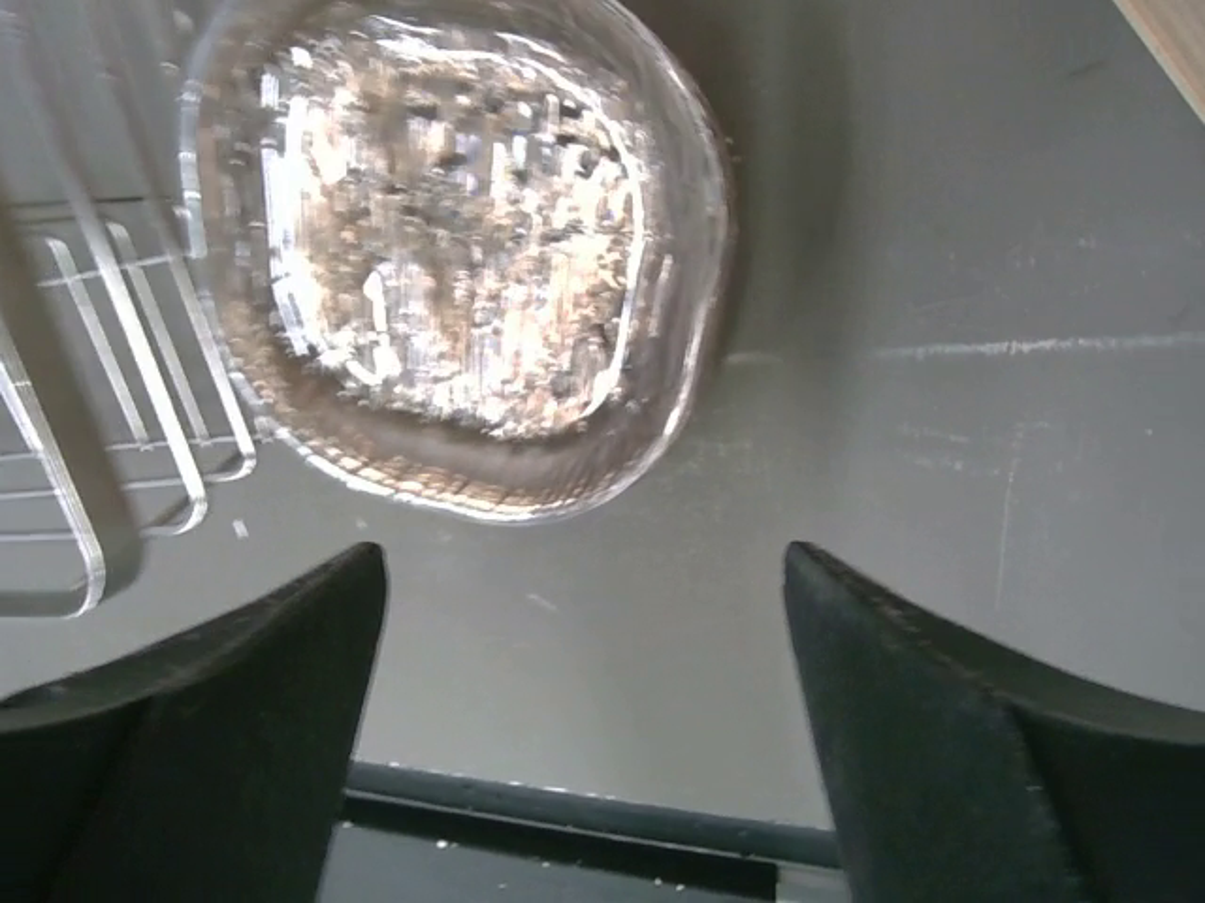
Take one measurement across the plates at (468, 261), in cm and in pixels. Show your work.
Actual size ≈ 14.9 cm
Opposite edges: (204, 261), (727, 261)
Apparent size = 727 − 204 = 523 px
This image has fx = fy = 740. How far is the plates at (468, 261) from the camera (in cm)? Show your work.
Distance = focal length × actual size ÷ apparent size = 740 × 14.9 ÷ 523 = 21.1 cm
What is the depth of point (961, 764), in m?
0.079
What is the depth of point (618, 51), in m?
0.163
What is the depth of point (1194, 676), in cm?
21.4
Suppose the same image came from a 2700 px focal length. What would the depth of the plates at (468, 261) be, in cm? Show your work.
Distance = focal length × actual size ÷ apparent size = 2700 × 14.9 ÷ 523 = 76.9 cm
